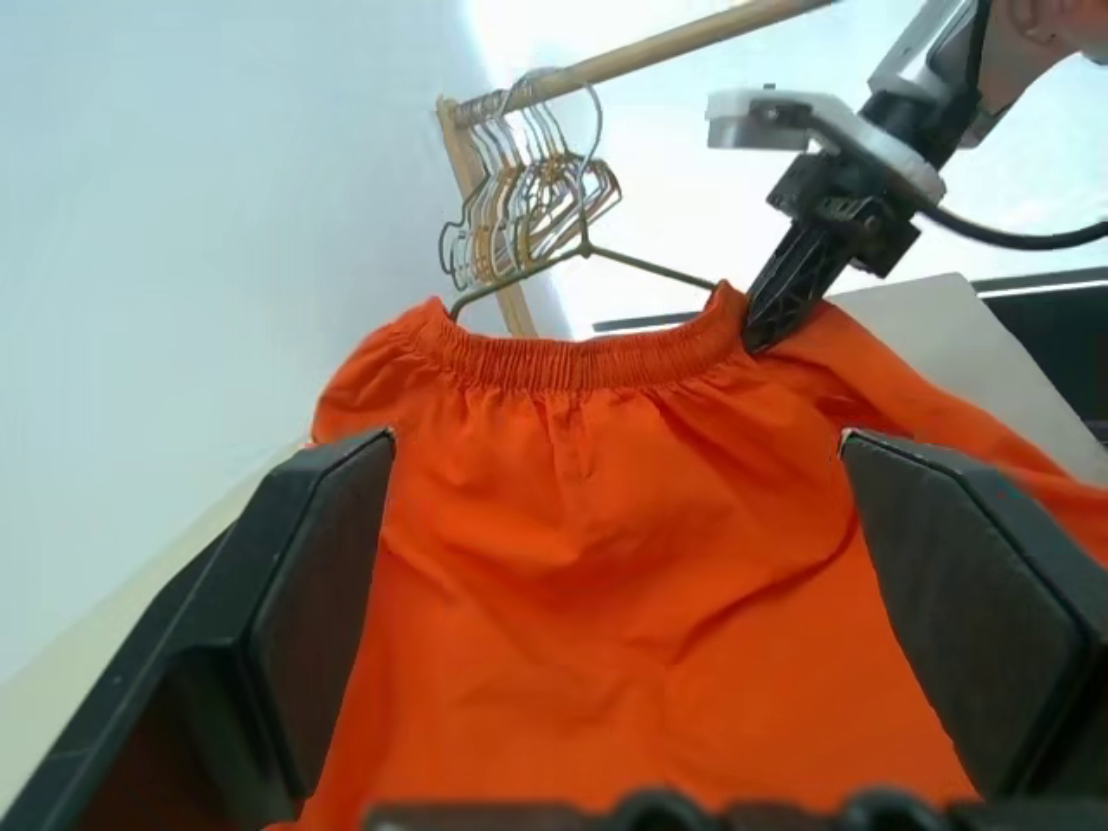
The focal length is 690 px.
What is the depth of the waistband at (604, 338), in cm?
32.6
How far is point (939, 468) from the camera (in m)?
0.08
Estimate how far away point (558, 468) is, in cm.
29.4
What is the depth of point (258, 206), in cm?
76.7
